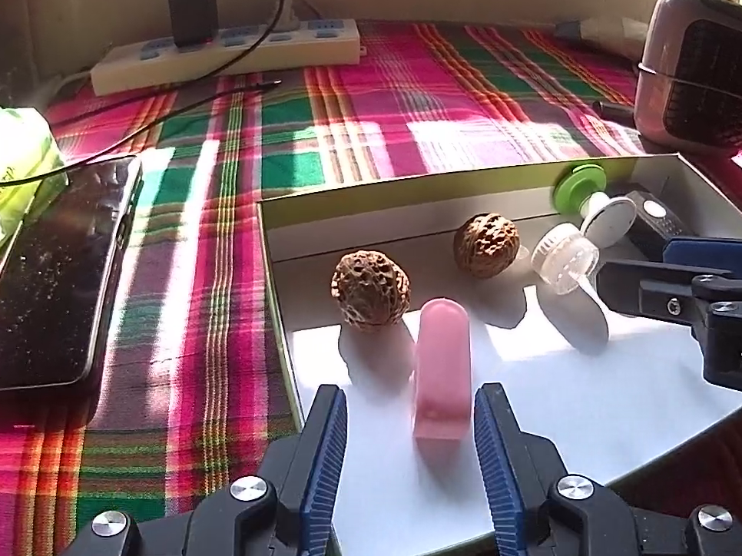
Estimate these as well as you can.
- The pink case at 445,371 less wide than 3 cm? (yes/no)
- yes
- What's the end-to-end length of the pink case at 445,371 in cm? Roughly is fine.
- 5 cm
